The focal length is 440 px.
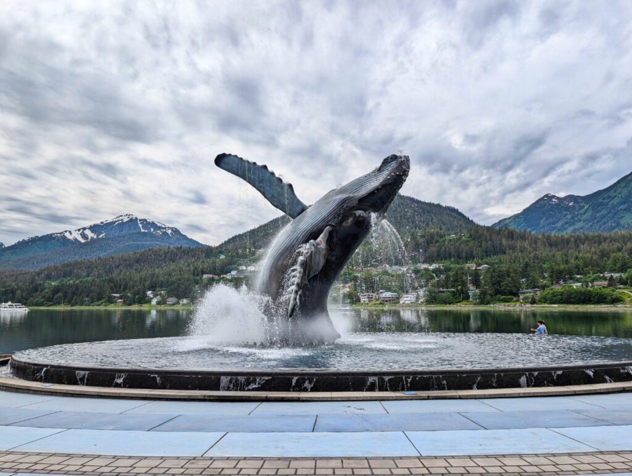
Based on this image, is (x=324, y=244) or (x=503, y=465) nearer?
(x=503, y=465)

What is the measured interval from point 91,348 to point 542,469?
1785cm

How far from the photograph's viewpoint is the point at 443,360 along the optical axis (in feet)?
42.5

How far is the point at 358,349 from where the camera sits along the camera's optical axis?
16.3m

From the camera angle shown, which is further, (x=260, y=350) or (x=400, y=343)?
(x=400, y=343)

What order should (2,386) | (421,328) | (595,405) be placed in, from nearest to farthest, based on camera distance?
1. (595,405)
2. (2,386)
3. (421,328)

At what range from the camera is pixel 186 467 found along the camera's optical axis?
203 inches

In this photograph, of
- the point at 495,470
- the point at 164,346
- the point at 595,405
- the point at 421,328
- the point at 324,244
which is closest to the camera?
the point at 495,470

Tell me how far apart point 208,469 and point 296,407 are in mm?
3520

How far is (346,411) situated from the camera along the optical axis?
801 centimetres

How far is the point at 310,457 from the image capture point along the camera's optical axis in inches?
217

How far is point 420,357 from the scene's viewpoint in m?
13.9

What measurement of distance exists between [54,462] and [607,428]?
25.2 feet

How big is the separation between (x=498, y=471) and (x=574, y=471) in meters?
0.82

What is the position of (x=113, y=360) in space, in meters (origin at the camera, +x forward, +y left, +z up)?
(13.97, 6.36, -3.84)

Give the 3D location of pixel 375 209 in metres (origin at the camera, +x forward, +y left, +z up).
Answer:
(16.12, -2.16, 1.03)

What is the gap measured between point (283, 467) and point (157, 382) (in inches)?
230

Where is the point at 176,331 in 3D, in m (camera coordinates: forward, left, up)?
(48.06, 15.07, -10.16)

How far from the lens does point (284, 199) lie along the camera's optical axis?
17.2 metres

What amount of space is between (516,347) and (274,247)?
10018 mm

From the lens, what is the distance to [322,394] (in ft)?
29.8

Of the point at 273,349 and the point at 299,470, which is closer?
the point at 299,470

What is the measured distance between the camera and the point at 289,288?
14086mm
